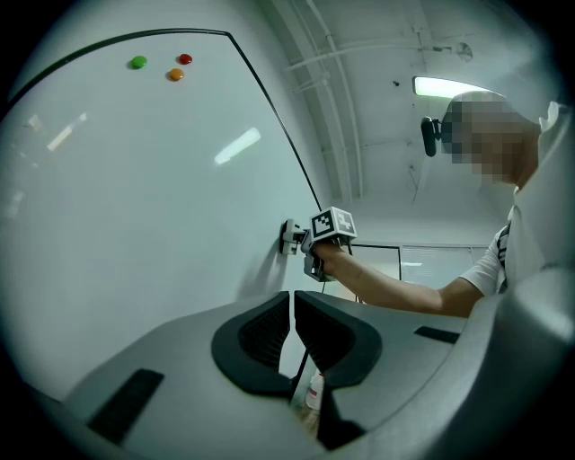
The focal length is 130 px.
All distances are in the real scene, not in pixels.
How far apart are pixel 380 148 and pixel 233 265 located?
2623mm

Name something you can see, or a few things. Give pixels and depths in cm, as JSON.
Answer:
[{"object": "eraser", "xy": [290, 234], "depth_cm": 37.4}]

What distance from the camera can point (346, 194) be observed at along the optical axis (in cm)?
252.7

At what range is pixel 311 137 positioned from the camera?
1730mm

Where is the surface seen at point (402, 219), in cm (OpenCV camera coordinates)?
(211.1, -15.5, 207.4)

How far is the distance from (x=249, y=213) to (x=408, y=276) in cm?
246.4

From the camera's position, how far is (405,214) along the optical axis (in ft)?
6.858

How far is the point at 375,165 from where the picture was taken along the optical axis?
2056 millimetres

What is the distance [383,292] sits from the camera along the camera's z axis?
7.90 inches

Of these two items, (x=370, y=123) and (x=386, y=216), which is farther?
(x=386, y=216)

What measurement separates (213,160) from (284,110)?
1.352m

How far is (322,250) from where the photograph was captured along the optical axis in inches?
11.35

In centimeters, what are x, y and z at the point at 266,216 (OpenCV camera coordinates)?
(-6.1, -3.3, 36.4)

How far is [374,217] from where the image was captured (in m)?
2.320

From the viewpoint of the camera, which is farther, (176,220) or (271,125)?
(271,125)

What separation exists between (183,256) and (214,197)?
0.394 feet

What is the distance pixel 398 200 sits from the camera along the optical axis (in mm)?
2243
